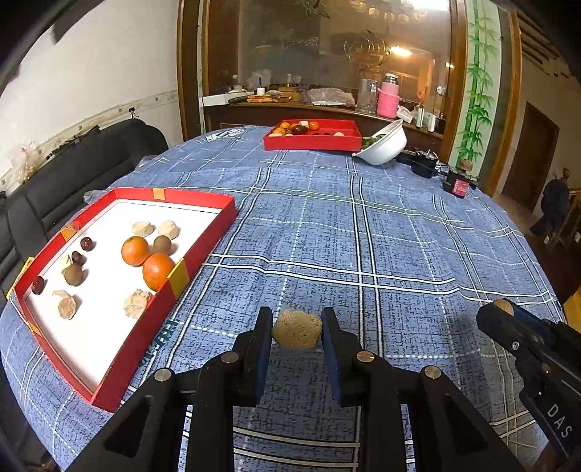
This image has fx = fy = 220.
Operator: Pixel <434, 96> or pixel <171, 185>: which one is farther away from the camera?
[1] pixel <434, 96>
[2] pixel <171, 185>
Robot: [1]
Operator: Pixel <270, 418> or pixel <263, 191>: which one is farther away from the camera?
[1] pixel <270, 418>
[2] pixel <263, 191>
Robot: [2]
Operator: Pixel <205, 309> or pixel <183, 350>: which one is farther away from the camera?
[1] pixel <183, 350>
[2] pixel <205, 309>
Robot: [2]
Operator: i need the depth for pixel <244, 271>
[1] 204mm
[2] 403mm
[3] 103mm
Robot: [1]
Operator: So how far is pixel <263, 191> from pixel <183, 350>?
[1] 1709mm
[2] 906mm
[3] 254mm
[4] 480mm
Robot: [3]
